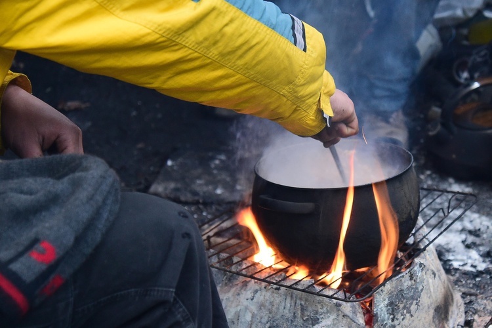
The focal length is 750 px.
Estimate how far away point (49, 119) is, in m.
1.007
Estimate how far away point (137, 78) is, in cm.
90.9
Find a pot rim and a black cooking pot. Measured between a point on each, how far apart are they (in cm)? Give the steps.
Pot rim: at (343, 187), depth ≈ 111.6 cm
Black cooking pot: at (321, 201), depth ≈ 112.3 cm
Difference in the image plane ≈ 3.8 cm
Depth difference = 112.3 - 111.6 = 0.7 cm
Straight-line distance = √(difference in the image plane² + depth difference²) = √(3.8² + 0.7²) = 3.9 cm
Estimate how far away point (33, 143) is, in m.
0.996
